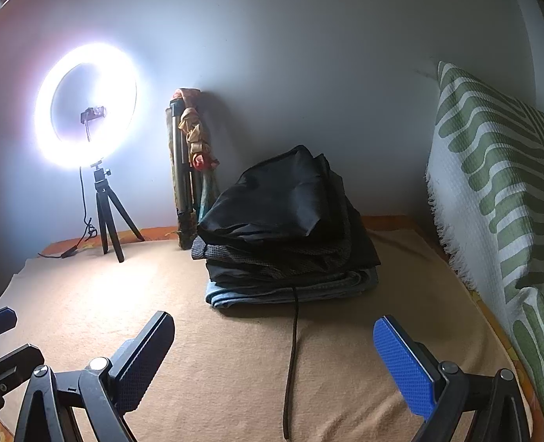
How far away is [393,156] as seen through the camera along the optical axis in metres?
0.497

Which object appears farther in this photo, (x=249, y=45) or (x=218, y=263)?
(x=249, y=45)

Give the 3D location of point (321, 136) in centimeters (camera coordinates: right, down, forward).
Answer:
(10.4, -18.1, 49.2)

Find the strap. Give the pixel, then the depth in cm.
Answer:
(291, 367), 23.9 cm

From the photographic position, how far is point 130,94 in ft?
1.398

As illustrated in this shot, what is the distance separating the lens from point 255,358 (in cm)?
25.4

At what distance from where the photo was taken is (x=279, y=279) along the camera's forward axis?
0.302 meters

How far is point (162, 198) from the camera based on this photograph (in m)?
0.552

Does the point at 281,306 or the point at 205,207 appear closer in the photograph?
the point at 281,306

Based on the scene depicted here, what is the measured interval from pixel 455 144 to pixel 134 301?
664 millimetres

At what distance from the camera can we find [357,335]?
0.274 m

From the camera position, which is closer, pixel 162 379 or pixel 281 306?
pixel 162 379

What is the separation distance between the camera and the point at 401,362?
72 millimetres

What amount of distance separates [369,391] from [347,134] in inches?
18.48

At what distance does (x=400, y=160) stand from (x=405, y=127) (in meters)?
0.079

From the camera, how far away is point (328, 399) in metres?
0.201

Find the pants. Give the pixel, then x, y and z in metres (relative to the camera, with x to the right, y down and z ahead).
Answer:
(289,241), at (0.020, 0.023, 0.270)

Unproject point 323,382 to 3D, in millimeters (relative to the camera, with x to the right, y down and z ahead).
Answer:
(58, 175, 221)

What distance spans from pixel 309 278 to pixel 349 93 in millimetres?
389
